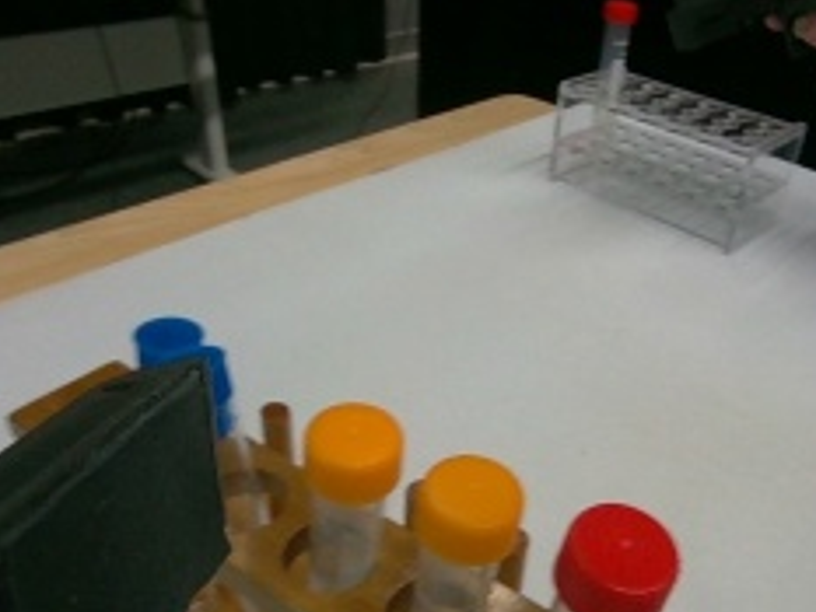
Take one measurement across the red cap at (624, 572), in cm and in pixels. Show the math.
Actual size ≈ 1.9 cm
Edge pixels: (566, 543), (666, 593)
Size in the image = sqrt((666 - 566)^2 + (593 - 543)^2) = 112 px
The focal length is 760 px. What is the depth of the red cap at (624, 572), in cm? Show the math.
Distance = focal length * actual size / size in the image = 760 * 1.9 / 112 = 12.9 cm
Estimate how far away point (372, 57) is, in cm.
267.2
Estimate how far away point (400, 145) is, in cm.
66.5
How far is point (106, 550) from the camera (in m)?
0.067
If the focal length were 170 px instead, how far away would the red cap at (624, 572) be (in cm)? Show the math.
Distance = focal length * actual size / size in the image = 170 * 1.9 / 112 = 2.9 cm
